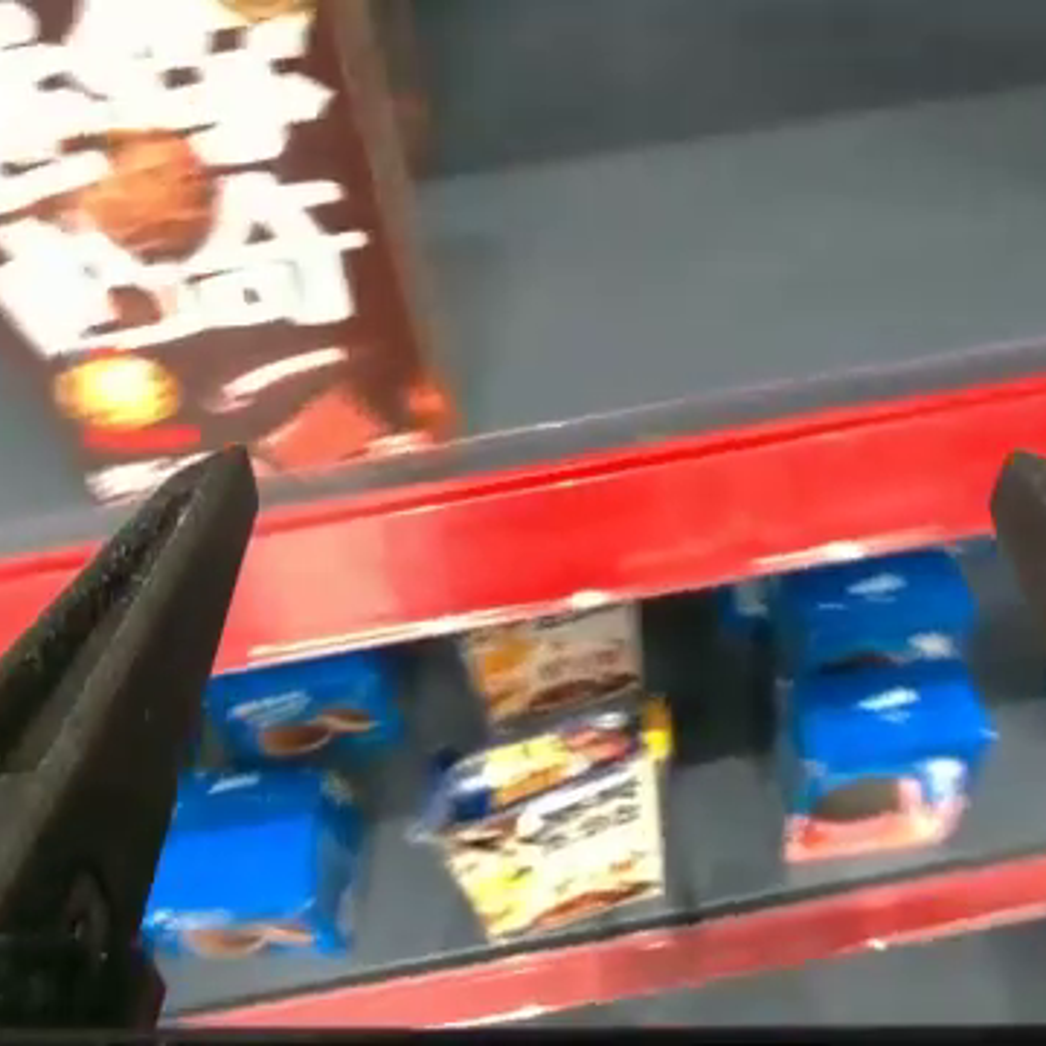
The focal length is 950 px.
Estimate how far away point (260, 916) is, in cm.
48.9
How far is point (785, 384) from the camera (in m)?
0.236
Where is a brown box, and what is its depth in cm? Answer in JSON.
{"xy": [126, 149], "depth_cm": 16.5}
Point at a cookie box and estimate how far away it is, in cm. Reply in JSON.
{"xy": [254, 870], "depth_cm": 49.1}
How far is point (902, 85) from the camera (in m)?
0.320
